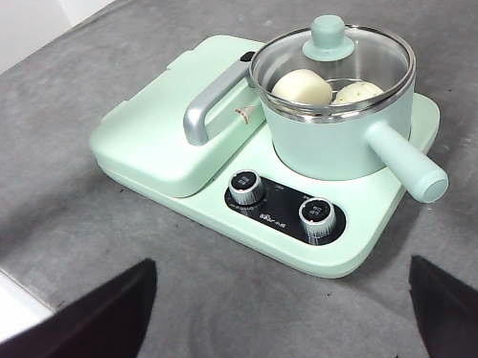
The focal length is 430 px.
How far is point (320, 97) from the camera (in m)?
0.444
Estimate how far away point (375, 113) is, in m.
0.382
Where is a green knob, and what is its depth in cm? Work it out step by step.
Pixel: (329, 44)
Opposite edges: (328, 15), (328, 60)
Size in the image = 60 − 15 = 45 px
True size ≈ 4.1 cm
Distance from the camera = focal length × true size ÷ size in the image = 430 × 4.1 ÷ 45 = 39.2 cm
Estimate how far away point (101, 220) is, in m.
0.536
